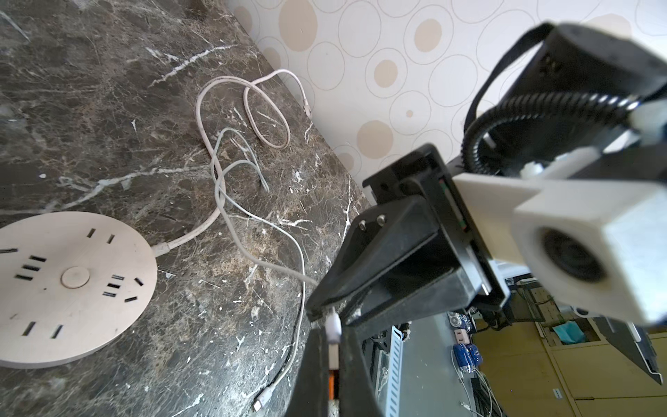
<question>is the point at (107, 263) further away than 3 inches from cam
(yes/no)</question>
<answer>yes</answer>
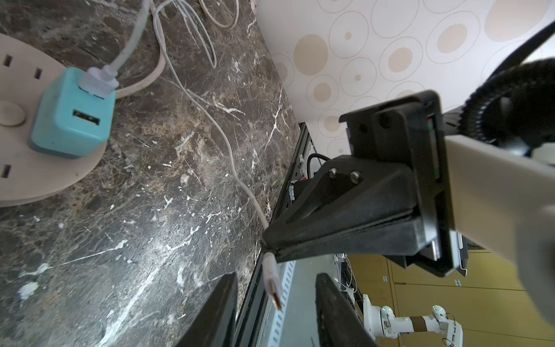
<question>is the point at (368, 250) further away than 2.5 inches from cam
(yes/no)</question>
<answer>yes</answer>
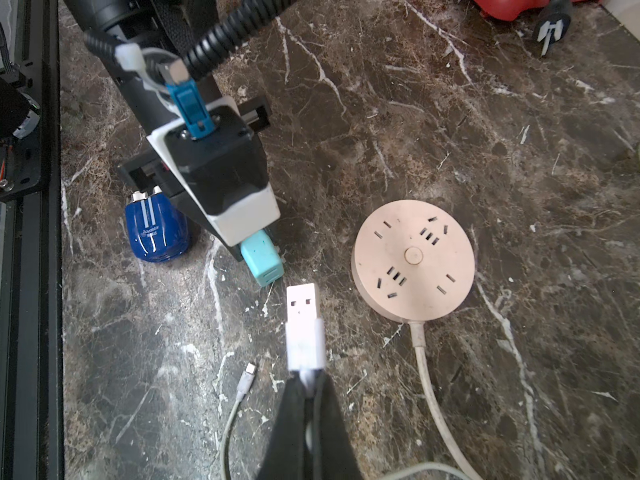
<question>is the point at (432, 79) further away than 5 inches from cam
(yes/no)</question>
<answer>yes</answer>
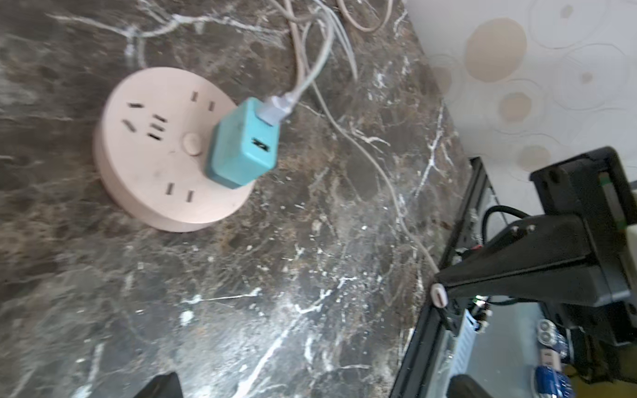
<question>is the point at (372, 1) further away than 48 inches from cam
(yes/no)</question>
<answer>no</answer>
